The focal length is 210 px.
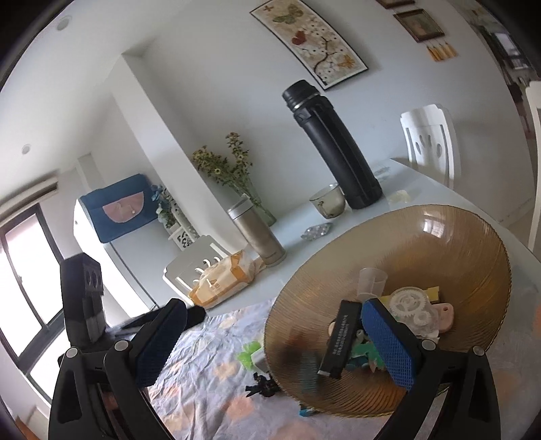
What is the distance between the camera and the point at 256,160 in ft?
3.348

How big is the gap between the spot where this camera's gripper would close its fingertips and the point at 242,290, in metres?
0.456

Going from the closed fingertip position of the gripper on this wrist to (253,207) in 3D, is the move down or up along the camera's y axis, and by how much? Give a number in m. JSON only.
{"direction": "up", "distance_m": 0.126}

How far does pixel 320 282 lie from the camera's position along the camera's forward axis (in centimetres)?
30.1

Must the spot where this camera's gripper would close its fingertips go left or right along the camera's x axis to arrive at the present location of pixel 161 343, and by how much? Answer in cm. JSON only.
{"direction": "left", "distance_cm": 5.0}

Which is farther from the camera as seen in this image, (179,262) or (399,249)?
(179,262)

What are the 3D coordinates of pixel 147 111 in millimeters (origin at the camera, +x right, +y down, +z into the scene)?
(-707, -729, 857)

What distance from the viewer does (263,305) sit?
42.6 cm

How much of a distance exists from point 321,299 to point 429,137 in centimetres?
65.2

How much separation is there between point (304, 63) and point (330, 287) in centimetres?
99.2

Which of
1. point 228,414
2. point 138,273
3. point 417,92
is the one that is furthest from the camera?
point 138,273

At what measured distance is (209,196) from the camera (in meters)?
0.991

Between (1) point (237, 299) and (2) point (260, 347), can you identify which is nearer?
(2) point (260, 347)

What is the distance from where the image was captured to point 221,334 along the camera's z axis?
0.408 meters

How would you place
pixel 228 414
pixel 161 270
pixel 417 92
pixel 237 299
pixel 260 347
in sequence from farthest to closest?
1. pixel 161 270
2. pixel 417 92
3. pixel 237 299
4. pixel 260 347
5. pixel 228 414

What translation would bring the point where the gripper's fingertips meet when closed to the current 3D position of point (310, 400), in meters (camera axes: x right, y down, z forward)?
(0.028, 0.089, -0.003)

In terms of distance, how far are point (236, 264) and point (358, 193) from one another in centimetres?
38.5

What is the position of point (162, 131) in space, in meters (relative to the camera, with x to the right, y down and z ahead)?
(-0.587, -0.579, 0.892)

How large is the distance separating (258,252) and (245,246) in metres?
0.480

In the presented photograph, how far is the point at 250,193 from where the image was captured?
1.057 metres

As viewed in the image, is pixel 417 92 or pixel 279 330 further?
pixel 417 92

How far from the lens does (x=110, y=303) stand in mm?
1231

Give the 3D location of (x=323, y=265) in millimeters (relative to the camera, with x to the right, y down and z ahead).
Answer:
(78, 38, 309)

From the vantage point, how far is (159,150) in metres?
0.950

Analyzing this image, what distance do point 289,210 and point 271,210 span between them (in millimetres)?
102

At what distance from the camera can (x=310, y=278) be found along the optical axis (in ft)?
0.990

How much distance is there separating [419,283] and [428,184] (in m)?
0.341
